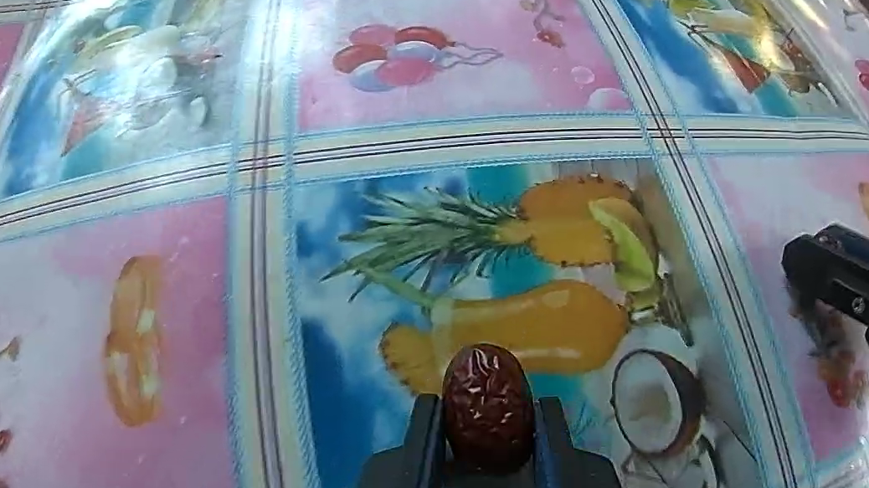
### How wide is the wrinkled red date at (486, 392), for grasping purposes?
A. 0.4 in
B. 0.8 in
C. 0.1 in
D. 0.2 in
B.

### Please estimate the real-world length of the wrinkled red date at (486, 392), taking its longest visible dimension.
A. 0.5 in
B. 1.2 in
B.

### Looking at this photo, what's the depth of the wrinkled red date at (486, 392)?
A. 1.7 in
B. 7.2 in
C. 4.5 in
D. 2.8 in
C.

